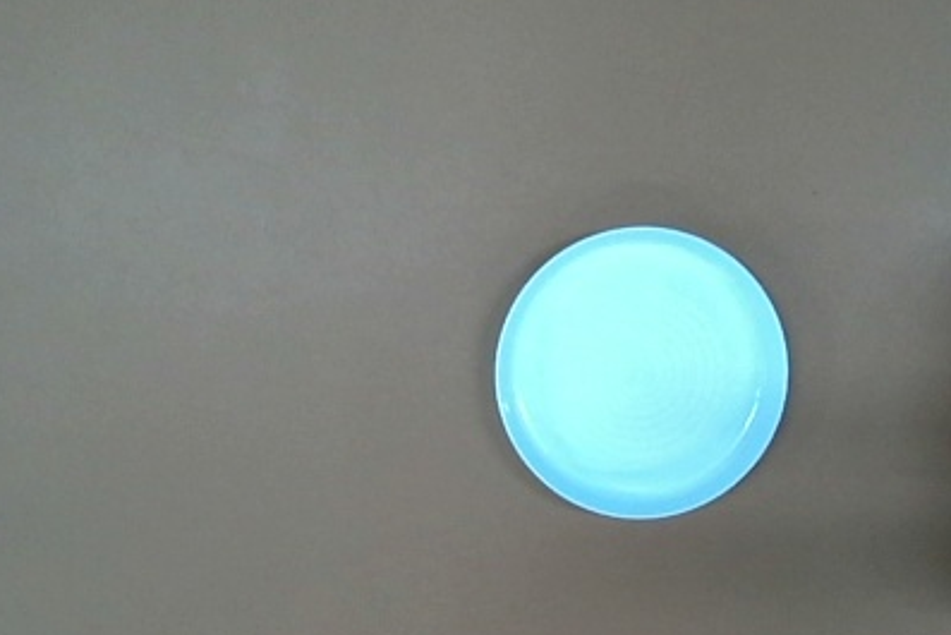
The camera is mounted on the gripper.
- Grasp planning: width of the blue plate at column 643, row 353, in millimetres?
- 185 millimetres or so.
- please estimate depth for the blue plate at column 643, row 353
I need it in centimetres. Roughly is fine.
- Estimated at 60 centimetres.
